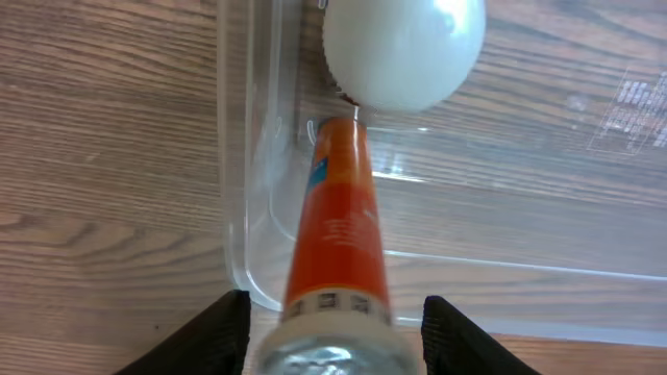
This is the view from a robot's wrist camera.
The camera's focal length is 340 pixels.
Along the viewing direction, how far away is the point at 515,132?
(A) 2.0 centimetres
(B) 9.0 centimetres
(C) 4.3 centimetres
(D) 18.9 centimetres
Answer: D
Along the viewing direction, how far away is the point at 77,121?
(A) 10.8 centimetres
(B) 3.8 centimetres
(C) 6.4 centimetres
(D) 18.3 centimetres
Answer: D
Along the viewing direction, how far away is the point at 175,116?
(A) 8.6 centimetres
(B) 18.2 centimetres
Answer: B
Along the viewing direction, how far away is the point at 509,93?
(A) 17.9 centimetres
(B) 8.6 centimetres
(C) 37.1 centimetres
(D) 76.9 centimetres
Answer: A
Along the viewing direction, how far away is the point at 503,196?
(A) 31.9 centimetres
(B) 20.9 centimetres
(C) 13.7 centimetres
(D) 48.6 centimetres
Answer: B
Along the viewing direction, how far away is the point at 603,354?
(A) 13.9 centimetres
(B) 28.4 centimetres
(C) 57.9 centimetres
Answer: B
